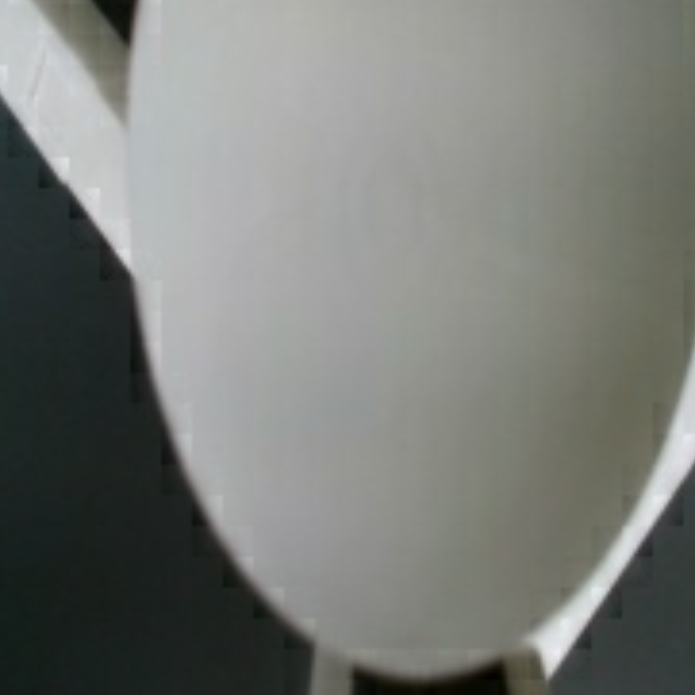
What depth does the camera see the spot at pixel (120, 693) at, in centimetres? Roughly is fine.
26 cm
depth from camera for the spot at pixel (562, 681)
[centimetres] Roughly is fine.
22 cm
So is the spot at pixel (120, 374) further from the camera than 30 cm, would you say? True or false?
false
Say the depth of the spot at pixel (24, 259). [centimetres] Roughly is fine.
23 cm
please estimate depth for the spot at pixel (78, 263)
[centimetres] Roughly is fine.
23 cm
